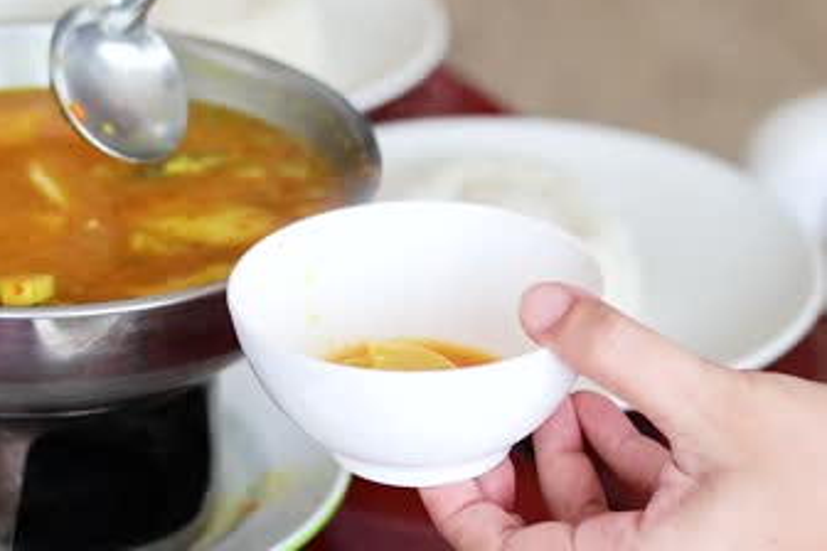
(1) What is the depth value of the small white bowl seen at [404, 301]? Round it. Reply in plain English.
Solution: It's roughly 0.73 m from the lens.
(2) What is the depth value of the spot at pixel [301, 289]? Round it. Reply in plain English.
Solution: It's roughly 0.72 m from the lens.
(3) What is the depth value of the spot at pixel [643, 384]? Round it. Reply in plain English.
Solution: It's roughly 0.66 m from the lens.
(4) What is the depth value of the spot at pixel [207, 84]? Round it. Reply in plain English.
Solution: It's roughly 0.85 m from the lens.
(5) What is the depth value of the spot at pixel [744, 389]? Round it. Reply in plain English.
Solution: It's roughly 0.67 m from the lens.
